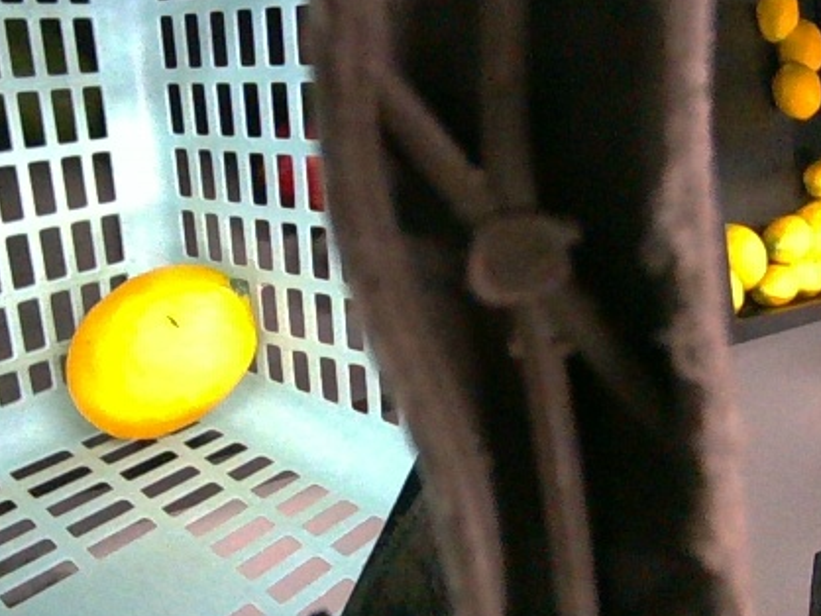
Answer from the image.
Teleop here, how wide is the lemon so I can set the jaws? Use inches. No need to be exact. Number only.
3
How far is the lemon from where the picture was taken? Use inches. No need to be exact. Number only.
12
